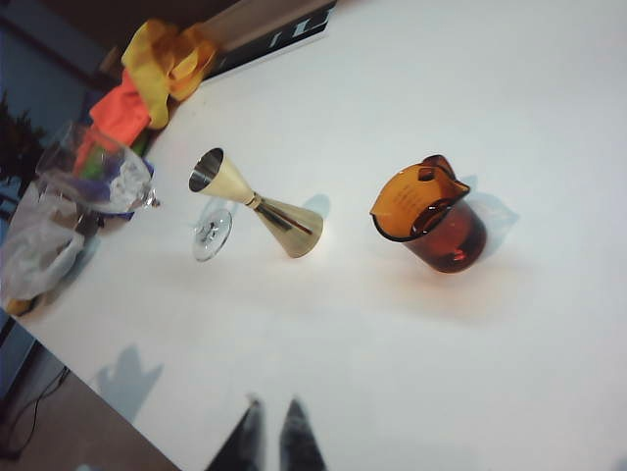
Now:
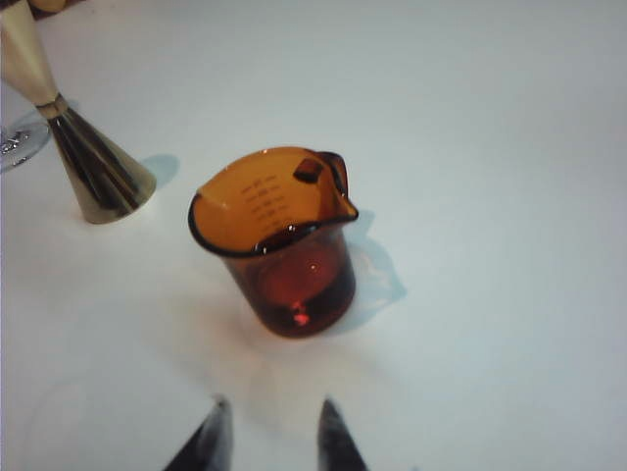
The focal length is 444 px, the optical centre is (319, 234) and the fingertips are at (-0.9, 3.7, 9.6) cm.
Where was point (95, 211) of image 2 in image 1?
[298, 248]
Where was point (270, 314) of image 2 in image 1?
[440, 262]
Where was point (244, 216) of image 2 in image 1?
[400, 214]
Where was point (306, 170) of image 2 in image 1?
[424, 174]
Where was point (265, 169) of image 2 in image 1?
[402, 183]
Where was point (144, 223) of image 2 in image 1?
[330, 244]
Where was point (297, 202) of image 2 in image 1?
[426, 193]
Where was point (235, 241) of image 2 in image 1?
[403, 230]
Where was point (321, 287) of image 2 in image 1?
[465, 234]
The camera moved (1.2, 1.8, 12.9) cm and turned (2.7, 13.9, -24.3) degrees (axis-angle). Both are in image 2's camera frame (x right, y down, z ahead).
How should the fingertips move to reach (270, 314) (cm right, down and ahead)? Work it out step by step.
Match in image 1: (440, 262)
Lens distortion: small
Without the rotation = (440, 262) rotated by (-2.7, -13.9, 24.3) degrees = (307, 305)
Parallax in x = 307 - 270 = 37 px
Pixels from centre = 307 - 319 = -12 px
Depth = (focal length · move right - pixels from centre · move ahead) / parallax = (444 · 1.2 - (-12) · 12.9) / 37 = (532.8 - (-154.8)) / 37 = 687.6 / 37 = 18.6 cm
Right of the camera = (x - centre x) · depth / focal length = (270 - 319) · 18.6 / 444 = -2.1 cm
Down from the camera = (y - centre y) · depth / focal length = (314 - 234) · 18.6 / 444 = 3.4 cm
Offset = (right, down, depth) - fingertips = (-2.1, 3.4, 18.6) - (-0.9, 3.7, 9.6) = (-1.2, -0.3, 9.0) cm
If I closed now, would that point be between the fingertips? no
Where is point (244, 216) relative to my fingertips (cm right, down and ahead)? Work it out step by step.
Match in image 1: (400, 214)
Lens distortion: small
Without the rotation = (400, 214) rotated by (-2.7, -13.9, 24.3) degrees = (291, 247)
Parallax in x = 291 - 244 = 47 px
Pixels from centre = 291 - 319 = -28 px
Depth = (focal length · move right - pixels from centre · move ahead) / parallax = (444 · 1.2 - (-28) · 12.9) / 47 = (532.8 - (-361.2)) / 47 = 894 / 47 = 19.0 cm
Right of the camera = (x - centre x) · depth / focal length = (244 - 319) · 19.0 / 444 = -3.2 cm
Down from the camera = (y - centre y) · depth / focal length = (216 - 234) · 19.0 / 444 = -0.8 cm
Offset = (right, down, depth) - fingertips = (-3.2, -0.8, 19.0) - (-0.9, 3.7, 9.6) = (-2.3, -4.5, 9.4) cm
If I closed now, would that point be between the fingertips? no
